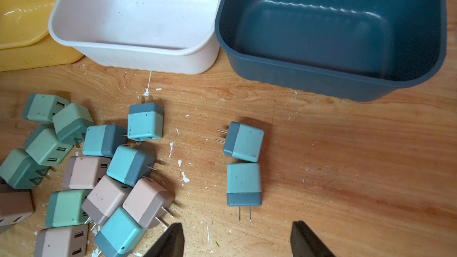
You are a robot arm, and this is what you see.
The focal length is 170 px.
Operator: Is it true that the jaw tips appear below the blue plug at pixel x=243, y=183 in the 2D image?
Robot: Yep.
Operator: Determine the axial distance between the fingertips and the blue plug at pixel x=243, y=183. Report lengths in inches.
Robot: The remaining forward travel before the fingers are even with the blue plug at pixel x=243, y=183 is 3.7 inches.
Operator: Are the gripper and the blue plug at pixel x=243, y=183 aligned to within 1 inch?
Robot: Nope
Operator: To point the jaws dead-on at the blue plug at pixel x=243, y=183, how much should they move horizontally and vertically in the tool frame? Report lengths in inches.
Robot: The sideways and vertical offset from the gripper's axis to the blue plug at pixel x=243, y=183 is 0.2 inches right and 2.0 inches down.
